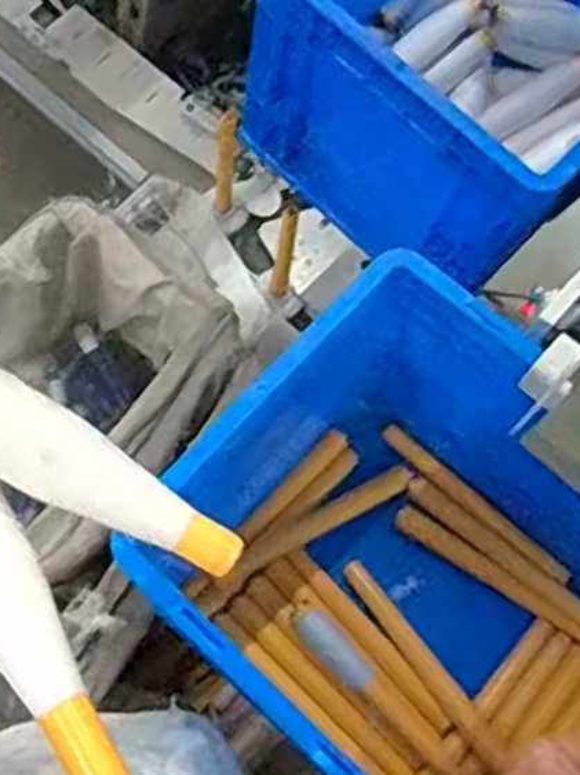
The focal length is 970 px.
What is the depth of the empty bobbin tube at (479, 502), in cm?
87.0
